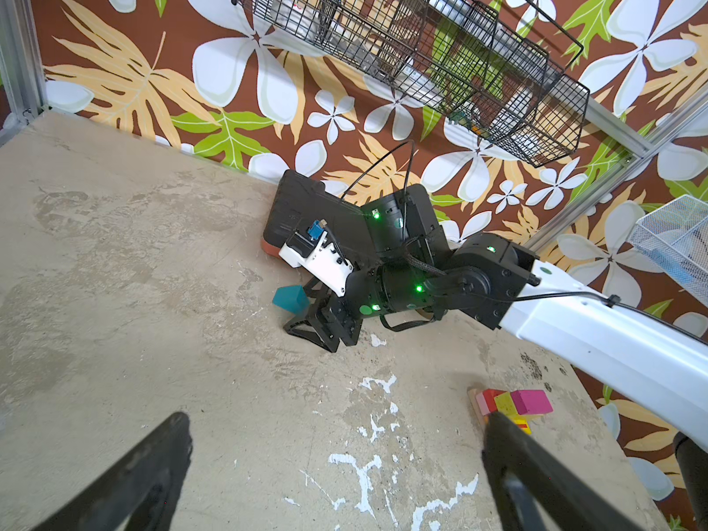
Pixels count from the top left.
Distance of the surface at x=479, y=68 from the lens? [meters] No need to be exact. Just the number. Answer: 0.57
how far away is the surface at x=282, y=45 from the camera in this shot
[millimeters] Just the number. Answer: 492
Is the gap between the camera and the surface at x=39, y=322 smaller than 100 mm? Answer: Nope
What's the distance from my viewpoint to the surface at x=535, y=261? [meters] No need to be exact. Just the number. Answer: 0.29
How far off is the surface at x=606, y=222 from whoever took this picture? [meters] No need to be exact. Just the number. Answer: 0.80
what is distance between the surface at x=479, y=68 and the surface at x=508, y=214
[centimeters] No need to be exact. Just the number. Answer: 41
